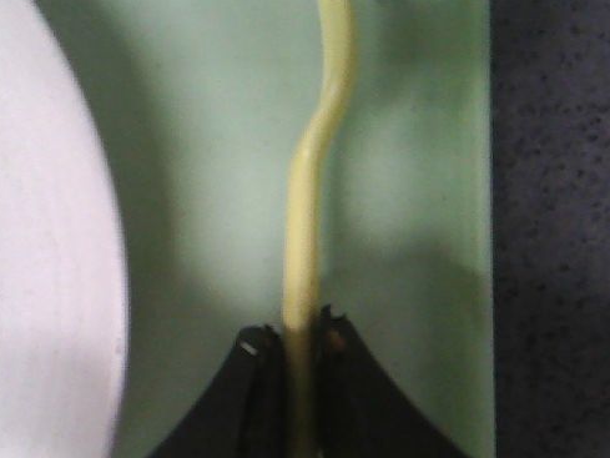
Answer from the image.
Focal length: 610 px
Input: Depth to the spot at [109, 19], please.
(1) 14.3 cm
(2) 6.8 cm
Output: (1)
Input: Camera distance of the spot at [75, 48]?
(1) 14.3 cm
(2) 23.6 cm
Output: (1)
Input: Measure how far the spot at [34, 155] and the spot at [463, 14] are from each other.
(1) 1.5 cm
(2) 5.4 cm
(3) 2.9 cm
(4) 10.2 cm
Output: (4)
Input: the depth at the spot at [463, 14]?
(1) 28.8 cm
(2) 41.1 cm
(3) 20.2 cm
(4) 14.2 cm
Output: (4)
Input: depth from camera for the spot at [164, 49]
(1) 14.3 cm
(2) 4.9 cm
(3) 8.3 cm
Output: (1)
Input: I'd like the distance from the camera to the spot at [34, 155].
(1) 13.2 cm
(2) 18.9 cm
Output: (1)
